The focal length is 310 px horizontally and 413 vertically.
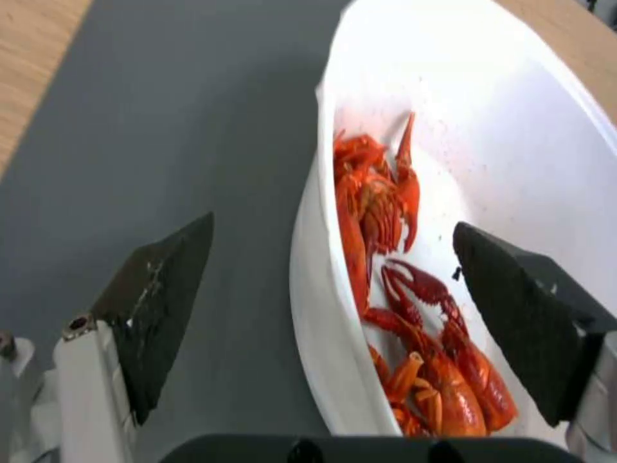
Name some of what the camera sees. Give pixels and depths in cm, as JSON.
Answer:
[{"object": "red crayfish shells", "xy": [398, 283], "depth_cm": 18.9}]

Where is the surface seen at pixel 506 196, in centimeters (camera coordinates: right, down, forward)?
(14.8, -2.0, 23.1)

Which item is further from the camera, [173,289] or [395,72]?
[395,72]

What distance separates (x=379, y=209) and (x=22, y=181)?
0.19 meters

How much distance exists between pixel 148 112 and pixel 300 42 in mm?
138

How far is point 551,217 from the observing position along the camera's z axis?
21.6cm

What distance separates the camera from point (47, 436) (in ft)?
0.23

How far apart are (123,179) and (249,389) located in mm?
117

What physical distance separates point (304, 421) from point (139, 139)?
162 millimetres

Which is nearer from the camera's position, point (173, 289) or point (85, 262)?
point (173, 289)

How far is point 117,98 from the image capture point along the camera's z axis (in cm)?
19.4

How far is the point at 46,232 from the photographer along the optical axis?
6.24 inches

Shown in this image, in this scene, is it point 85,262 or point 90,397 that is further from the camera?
point 85,262

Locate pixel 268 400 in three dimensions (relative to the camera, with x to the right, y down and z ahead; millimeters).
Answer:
(-23, 71, 176)

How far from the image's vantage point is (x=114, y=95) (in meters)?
0.19

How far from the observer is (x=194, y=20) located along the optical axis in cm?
23.6

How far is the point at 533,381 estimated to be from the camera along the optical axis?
88 mm

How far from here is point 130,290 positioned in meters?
0.08
